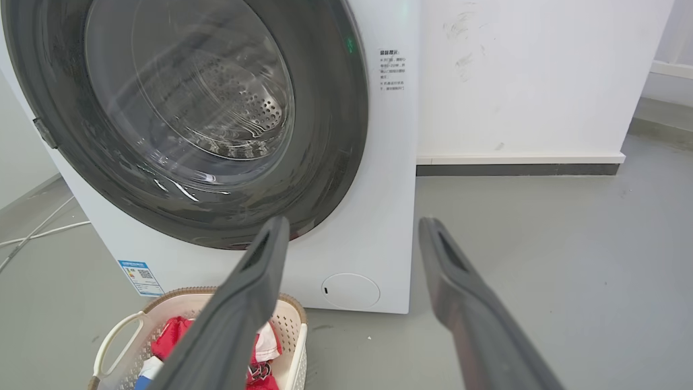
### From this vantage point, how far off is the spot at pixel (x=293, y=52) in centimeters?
About 37.3 cm.

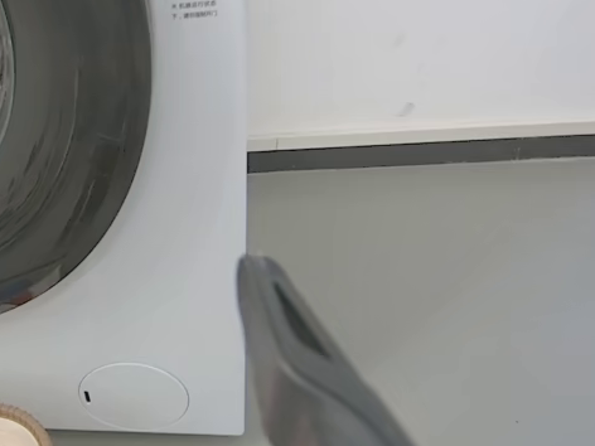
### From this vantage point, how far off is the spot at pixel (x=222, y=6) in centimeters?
About 40.0 cm.

